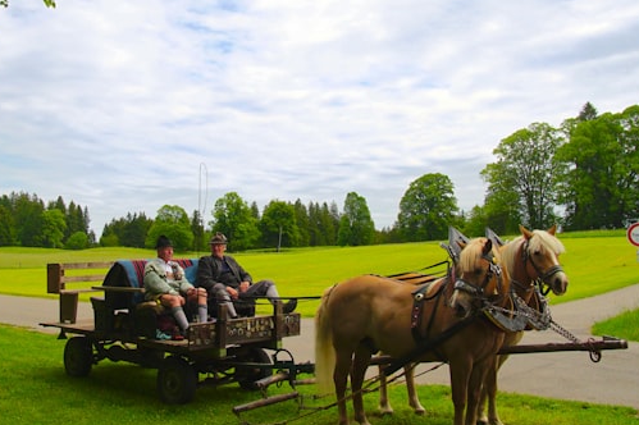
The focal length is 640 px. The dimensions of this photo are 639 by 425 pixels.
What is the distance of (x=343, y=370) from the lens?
7176 millimetres

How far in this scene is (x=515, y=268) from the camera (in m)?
6.35

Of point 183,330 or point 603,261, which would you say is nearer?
point 183,330

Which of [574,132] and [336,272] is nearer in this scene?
[336,272]

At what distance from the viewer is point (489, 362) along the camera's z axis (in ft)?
21.5

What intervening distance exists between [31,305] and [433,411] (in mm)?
20579

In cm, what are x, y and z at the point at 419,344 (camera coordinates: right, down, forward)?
(97, 130, 658)

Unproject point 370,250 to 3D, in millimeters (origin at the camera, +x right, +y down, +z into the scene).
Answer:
(4540, 3322, 59657)

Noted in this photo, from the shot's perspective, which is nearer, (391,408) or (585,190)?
(391,408)

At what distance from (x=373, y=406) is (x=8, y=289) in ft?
98.4

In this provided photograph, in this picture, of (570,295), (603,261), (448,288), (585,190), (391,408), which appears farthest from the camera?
(585,190)

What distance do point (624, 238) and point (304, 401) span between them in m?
54.0

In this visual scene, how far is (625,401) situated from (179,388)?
225 inches

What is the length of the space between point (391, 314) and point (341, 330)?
65 centimetres

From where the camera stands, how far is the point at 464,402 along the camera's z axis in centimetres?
640

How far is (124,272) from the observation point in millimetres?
9014

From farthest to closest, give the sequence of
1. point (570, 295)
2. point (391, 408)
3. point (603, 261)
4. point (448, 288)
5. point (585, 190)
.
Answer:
point (585, 190), point (603, 261), point (570, 295), point (391, 408), point (448, 288)

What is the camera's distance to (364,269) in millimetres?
43365

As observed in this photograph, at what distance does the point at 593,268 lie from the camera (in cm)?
3747

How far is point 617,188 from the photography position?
74.8 m

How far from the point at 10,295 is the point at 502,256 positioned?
28.4 m

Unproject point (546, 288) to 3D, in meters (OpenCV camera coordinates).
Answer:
(2.20, 0.73, 6.56)

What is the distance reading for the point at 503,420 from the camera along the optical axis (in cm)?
757
